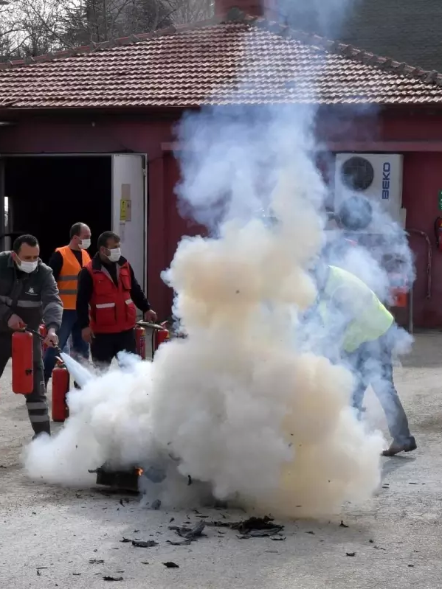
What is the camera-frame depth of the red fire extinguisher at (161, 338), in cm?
1091.4
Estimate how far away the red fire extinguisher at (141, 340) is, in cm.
1137.5
